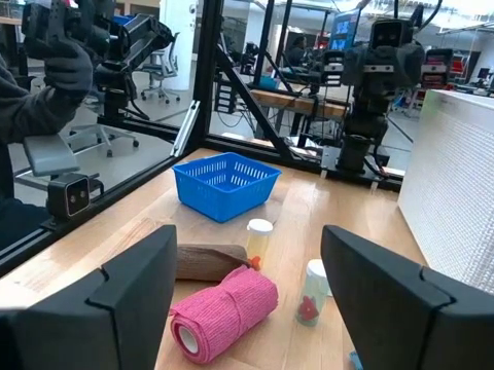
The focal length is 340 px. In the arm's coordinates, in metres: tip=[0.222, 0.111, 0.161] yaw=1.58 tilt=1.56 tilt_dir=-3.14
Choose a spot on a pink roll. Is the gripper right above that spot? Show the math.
Pink roll: pixel (223, 308)
Going straight down, the gripper lands: below the image
Gap right in the image ≈ 0.008 m
Gap up in the image ≈ 0.113 m
Image right, in the arm's axes = (cos(yaw), sin(yaw)) = (cos(1.58), sin(1.58)) = (-0.009, 1.000)
Image up, in the arm's axes = (-sin(yaw), cos(yaw)) = (-1.000, -0.009)
Move = gap right · image right + gap up · image up = 0.008 · (-0.009, 1.000) + 0.113 · (-1.000, -0.009) = (-0.113, 0.007) m
New position = tip + move = (0.222, 0.111) + (-0.113, 0.007) = (0.109, 0.118) m
Length of the move = √((-0.113)² + 0.007²) = 0.113 m
Lined up (within 0.02 m)? 0.113 ≥ 0.02, so no
